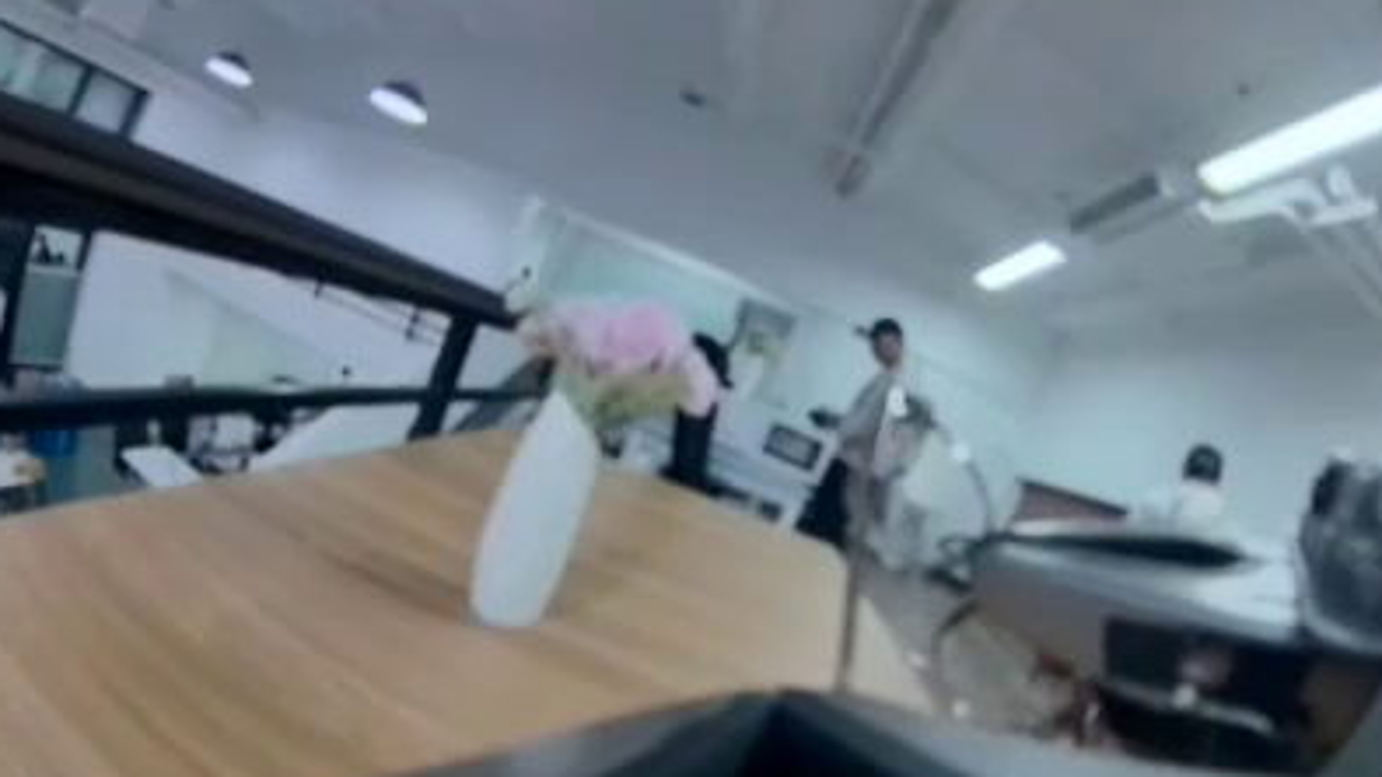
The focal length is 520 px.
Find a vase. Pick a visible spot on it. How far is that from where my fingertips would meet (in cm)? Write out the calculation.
Where the fingertips would meet: at (799, 673), depth ≈ 11.0 cm
Vase: at (533, 519), depth ≈ 39.5 cm
Ahead = object depth − fingertip depth = 39.5 − 11.0 = 28.5 cm
Right of the fingertips ≈ -19.0 cm
Down from the fingertips ≈ 1.7 cm
Distance = √(ahead² + right² + down²) = √(28.5² + (-19.0)² + 1.7²) = 34.3 cm
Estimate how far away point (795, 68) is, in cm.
349.8
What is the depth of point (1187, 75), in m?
1.99
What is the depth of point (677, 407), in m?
0.44
